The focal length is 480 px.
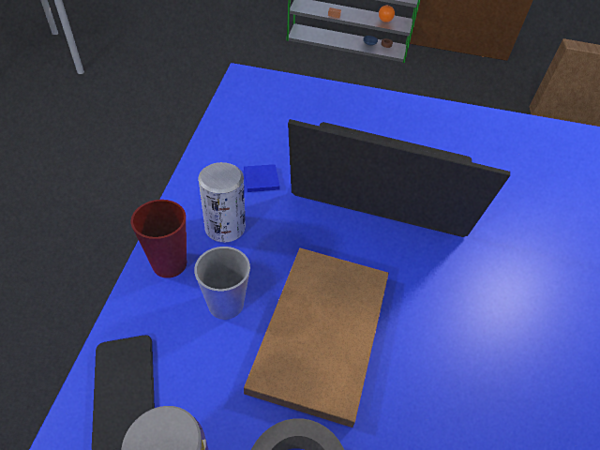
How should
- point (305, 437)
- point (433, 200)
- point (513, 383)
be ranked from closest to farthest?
1. point (305, 437)
2. point (513, 383)
3. point (433, 200)

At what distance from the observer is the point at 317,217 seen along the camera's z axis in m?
0.847

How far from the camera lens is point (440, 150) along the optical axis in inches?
38.24

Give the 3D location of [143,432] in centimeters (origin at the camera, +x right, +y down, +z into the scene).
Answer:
(-14.5, 19.4, 46.0)

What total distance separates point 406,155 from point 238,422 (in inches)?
16.59

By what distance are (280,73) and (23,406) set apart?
1059mm

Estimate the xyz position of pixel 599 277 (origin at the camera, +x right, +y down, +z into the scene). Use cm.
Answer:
(51.4, 9.1, 79.5)

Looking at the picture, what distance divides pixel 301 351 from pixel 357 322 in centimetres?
9.2

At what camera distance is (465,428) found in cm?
61.9

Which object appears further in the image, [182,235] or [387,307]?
[387,307]

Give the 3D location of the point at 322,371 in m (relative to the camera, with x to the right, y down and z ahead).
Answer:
(0.030, 0.195, 0.638)

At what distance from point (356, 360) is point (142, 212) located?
1.195 feet

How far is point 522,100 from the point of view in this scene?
7.757ft

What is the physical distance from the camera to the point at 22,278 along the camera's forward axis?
1.525 meters

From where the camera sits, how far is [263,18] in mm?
2713

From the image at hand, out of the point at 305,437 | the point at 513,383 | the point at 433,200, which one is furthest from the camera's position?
the point at 433,200

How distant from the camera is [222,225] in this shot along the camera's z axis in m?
0.760

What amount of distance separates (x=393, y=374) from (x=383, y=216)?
0.292m

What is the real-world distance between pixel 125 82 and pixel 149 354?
1.855 metres

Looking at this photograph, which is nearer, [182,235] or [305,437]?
[305,437]

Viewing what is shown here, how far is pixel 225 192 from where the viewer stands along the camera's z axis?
708 millimetres

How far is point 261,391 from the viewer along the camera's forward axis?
2.025ft
